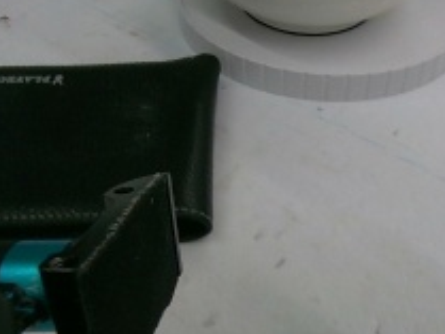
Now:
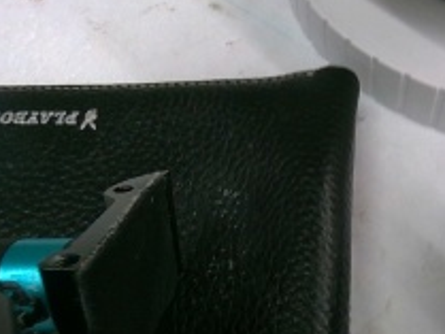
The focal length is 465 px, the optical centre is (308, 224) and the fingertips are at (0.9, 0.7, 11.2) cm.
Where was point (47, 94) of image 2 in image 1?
[27, 70]
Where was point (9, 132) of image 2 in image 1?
[3, 88]
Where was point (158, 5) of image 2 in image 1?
[95, 32]
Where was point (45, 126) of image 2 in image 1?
[28, 84]
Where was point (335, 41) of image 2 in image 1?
[207, 46]
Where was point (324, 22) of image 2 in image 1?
[201, 36]
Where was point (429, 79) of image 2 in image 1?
[257, 60]
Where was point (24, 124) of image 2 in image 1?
[13, 83]
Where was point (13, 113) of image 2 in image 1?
[5, 77]
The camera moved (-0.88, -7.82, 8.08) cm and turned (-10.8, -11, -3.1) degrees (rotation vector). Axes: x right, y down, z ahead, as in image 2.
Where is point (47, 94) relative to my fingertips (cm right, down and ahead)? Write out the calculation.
Match in image 1: (27, 70)
Lens distortion: small
Corrected for the turn = (27, 70) rotated by (10.8, 11, 3.1) degrees = (131, -28)
Shift in y = -28 - 94 = -122 px
Pixels from centre = -28 - 224 = -252 px
Depth = (focal length * move down - pixels from centre * move ahead) / shift = (465 * (-7.82) - (-252) * 8.08) / (-122) = (-3636.3 - (-2036.16)) / (-122) = -1600.14 / (-122) = 13.1 cm
Right of the camera = (x - centre x) * depth / focal length = (47 - 308) * 13.1 / 465 = -7.4 cm
Down from the camera = (y - centre y) * depth / focal length = (94 - 224) * 13.1 / 465 = -3.7 cm
Offset = (right, down, depth) - fingertips = (-7.4, -3.7, 13.1) - (0.9, 0.7, 11.2) = (-8.3, -4.4, 1.9) cm
Between the fingers? no
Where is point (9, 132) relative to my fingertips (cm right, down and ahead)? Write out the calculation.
Match in image 1: (3, 88)
Lens distortion: small
Corrected for the turn = (3, 88) rotated by (10.8, 11, 3.1) degrees = (110, -9)
Shift in y = -9 - 132 = -141 px
Pixels from centre = -9 - 224 = -233 px
Depth = (focal length * move down - pixels from centre * move ahead) / shift = (465 * (-7.82) - (-233) * 8.08) / (-141) = (-3636.3 - (-1882.64)) / (-141) = -1753.66 / (-141) = 12.4 cm
Right of the camera = (x - centre x) * depth / focal length = (9 - 308) * 12.4 / 465 = -8.0 cm
Down from the camera = (y - centre y) * depth / focal length = (132 - 224) * 12.4 / 465 = -2.5 cm
Offset = (right, down, depth) - fingertips = (-8.0, -2.5, 12.4) - (0.9, 0.7, 11.2) = (-8.9, -3.2, 1.2) cm
Between the fingers? no
